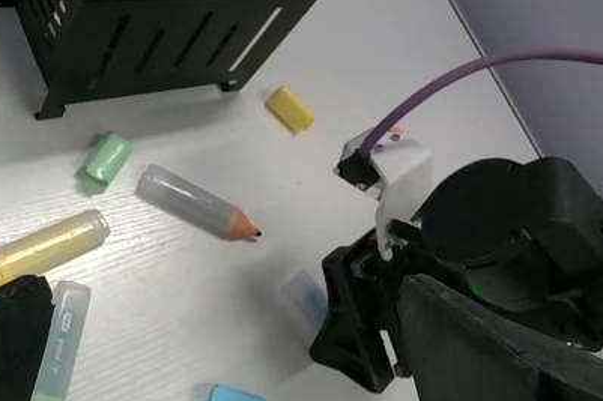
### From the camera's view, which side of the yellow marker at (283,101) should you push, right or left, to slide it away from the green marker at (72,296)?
left

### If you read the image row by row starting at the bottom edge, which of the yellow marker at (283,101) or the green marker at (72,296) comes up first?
the green marker

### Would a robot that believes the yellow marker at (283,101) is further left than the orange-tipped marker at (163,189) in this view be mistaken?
yes

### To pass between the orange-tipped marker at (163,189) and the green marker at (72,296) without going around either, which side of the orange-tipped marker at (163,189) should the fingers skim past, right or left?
left

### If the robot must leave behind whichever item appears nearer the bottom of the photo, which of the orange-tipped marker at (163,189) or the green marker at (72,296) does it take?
the orange-tipped marker

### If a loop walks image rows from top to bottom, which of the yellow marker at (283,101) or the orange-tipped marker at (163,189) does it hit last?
the orange-tipped marker

